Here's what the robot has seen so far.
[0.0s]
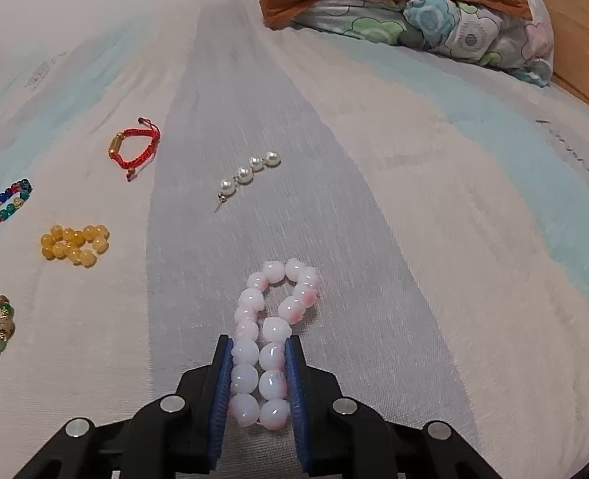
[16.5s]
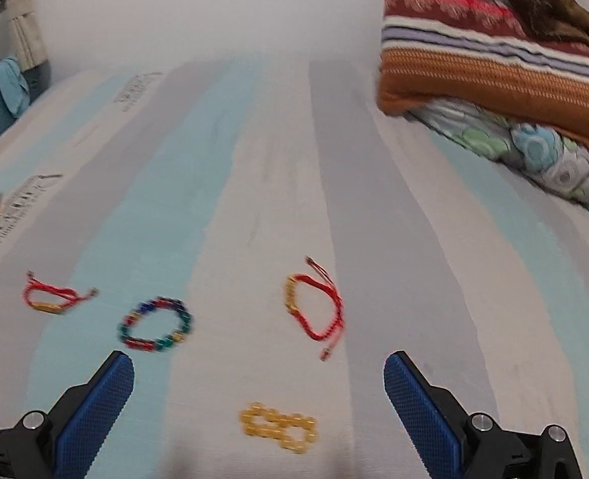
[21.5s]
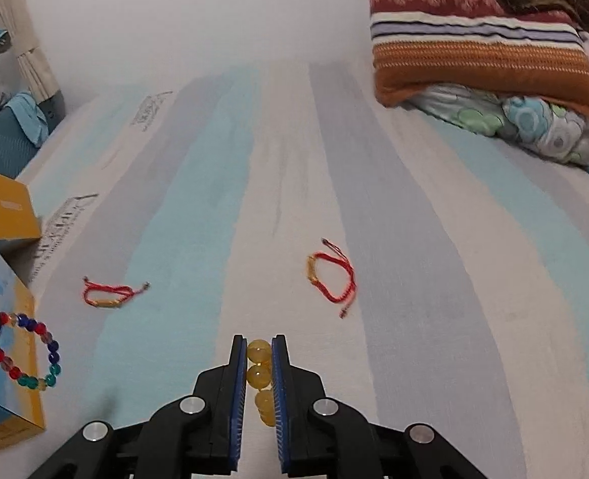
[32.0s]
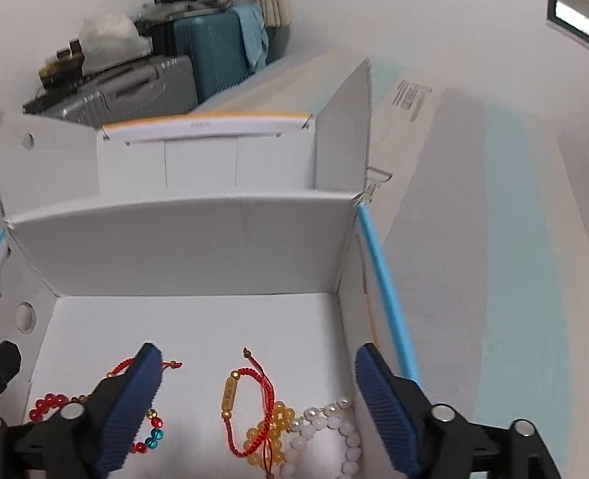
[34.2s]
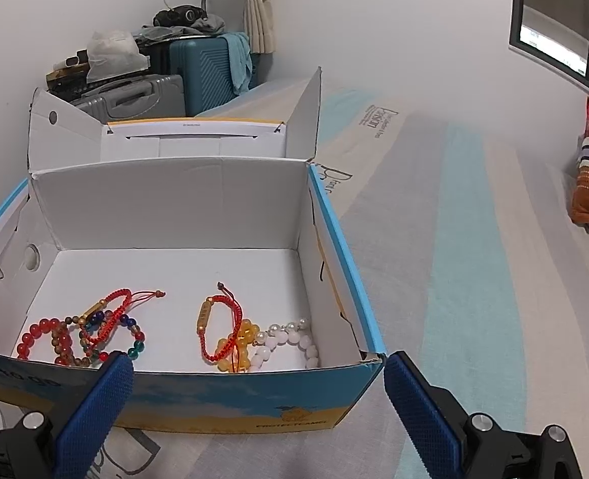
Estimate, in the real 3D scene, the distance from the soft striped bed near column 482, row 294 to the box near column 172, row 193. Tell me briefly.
Around 41.8 centimeters, point to point.

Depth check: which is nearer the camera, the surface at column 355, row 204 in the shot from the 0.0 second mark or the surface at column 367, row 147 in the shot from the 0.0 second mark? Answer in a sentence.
That would be the surface at column 355, row 204 in the shot from the 0.0 second mark.

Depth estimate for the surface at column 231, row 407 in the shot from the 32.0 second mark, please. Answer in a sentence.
Its depth is about 22.7 centimeters.

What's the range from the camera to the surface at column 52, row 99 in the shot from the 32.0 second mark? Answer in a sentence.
I'd say 52.3 centimeters.

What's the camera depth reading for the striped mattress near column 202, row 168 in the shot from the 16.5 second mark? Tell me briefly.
48.3 centimeters, roughly.

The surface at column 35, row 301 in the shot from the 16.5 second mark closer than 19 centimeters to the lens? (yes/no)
No

